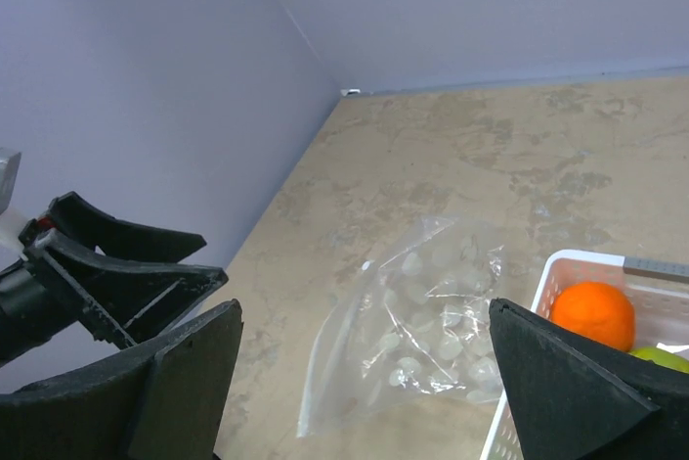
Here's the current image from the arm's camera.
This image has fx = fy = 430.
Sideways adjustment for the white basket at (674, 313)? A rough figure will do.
29 cm right
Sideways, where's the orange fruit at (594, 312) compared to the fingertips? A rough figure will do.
20 cm right
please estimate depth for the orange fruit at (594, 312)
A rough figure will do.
37 cm
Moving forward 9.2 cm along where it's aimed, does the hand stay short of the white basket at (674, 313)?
yes
